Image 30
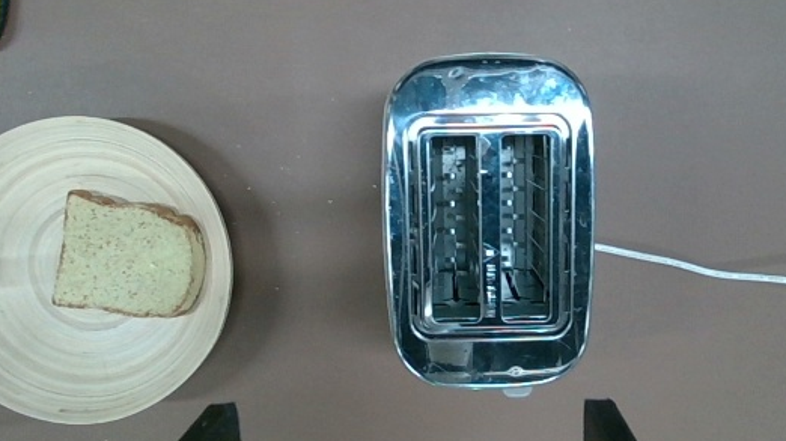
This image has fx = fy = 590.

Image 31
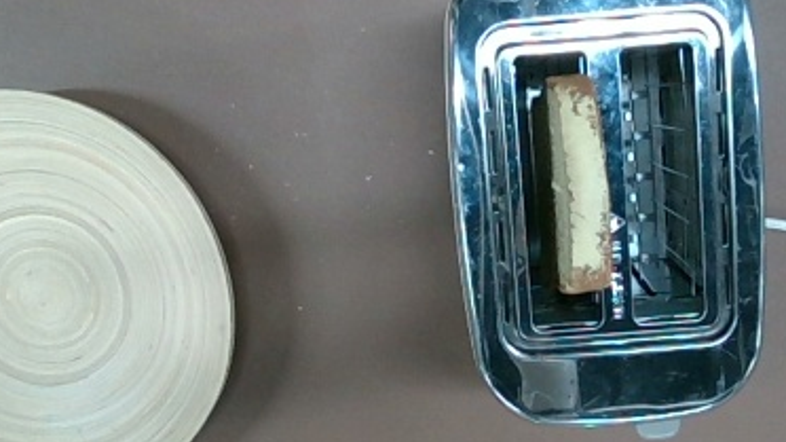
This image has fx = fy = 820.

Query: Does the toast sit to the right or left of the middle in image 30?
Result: left
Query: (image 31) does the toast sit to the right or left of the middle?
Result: right
